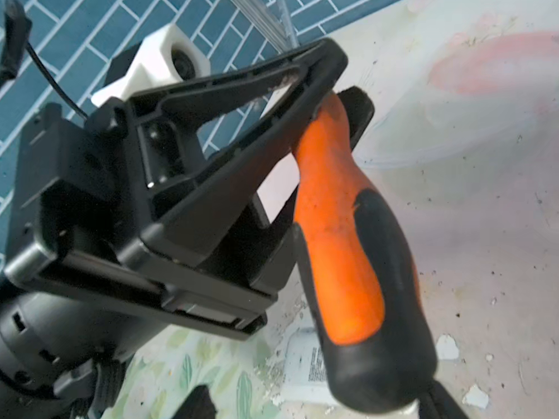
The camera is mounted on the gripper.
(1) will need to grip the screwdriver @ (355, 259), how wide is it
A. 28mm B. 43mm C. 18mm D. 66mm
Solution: A
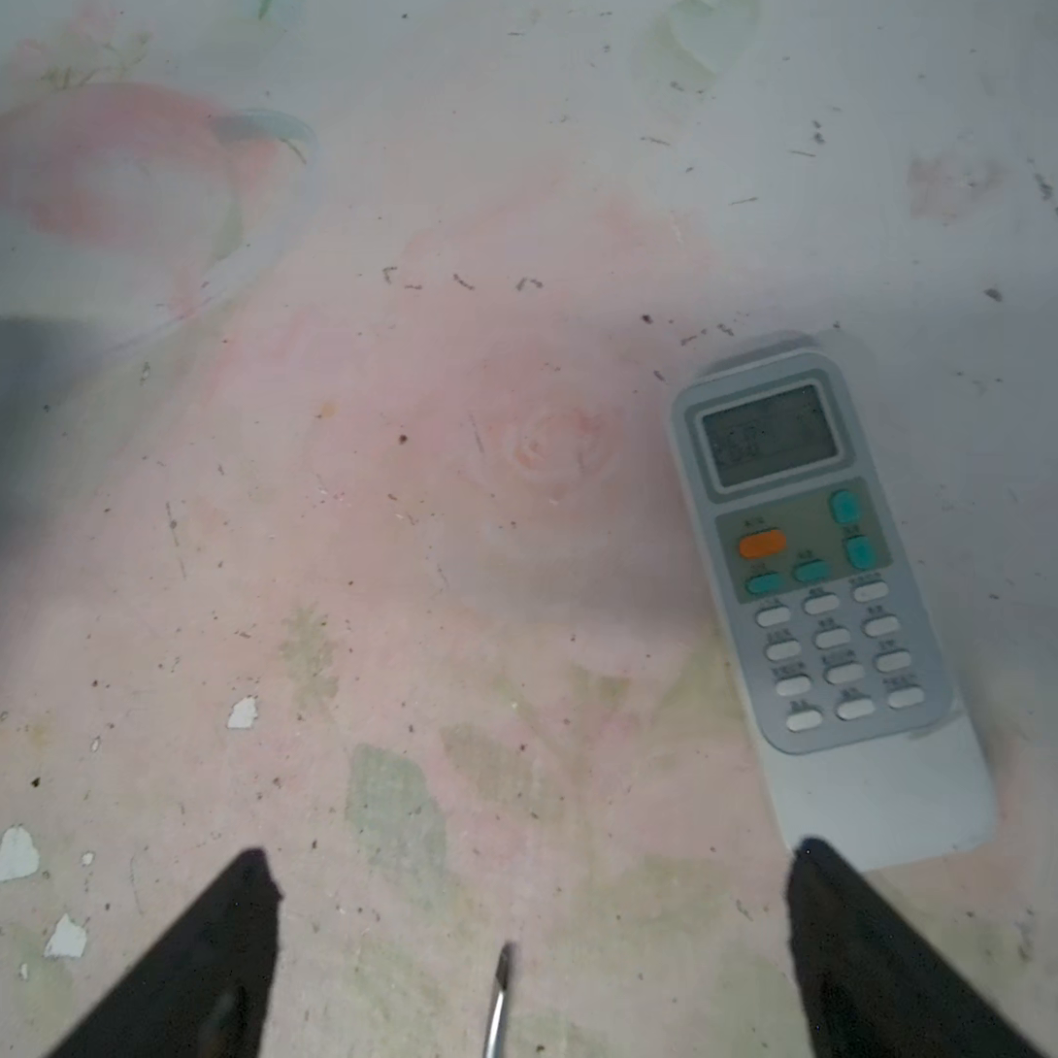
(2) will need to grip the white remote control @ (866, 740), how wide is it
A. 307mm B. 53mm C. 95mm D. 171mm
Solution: B
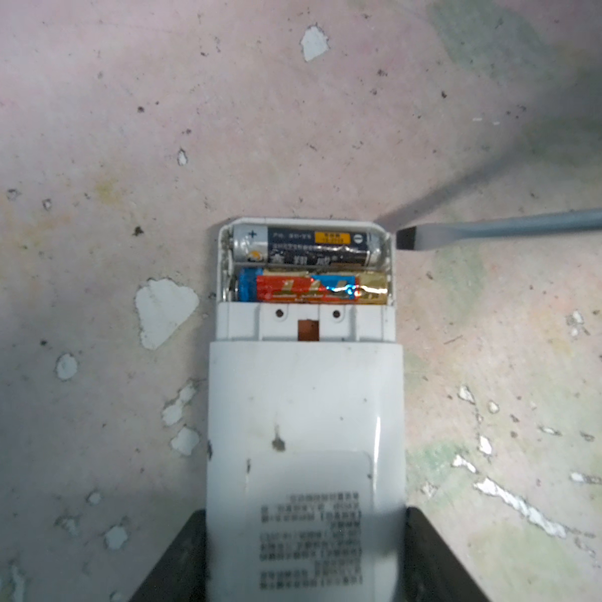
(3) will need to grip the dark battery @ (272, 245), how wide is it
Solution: 10mm
